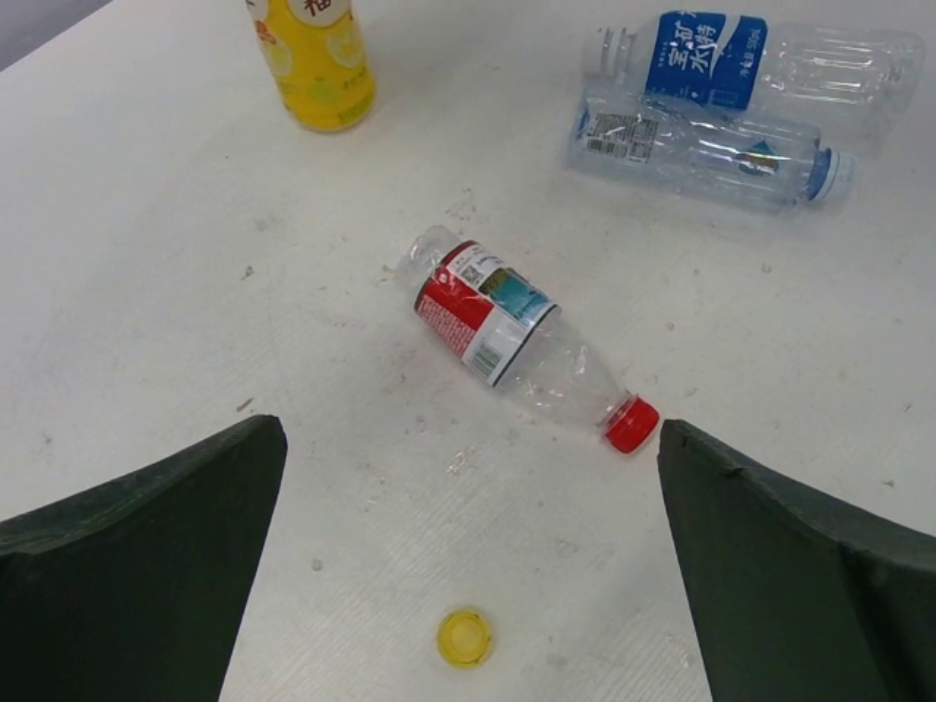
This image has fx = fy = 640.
Does the plain bluish bottle at (750, 160) sit sideways between the yellow cap at (461, 629) and the image's right edge?

Yes

Suppose the red cap at (633, 423) gets carried past the yellow-orange juice bottle at (341, 79) to its far side. Would it go right or left across the image?

Left

Suppose a half-photo thumbnail must exclude the plain bluish bottle at (750, 160). Which half, left or right, should it show?

Left

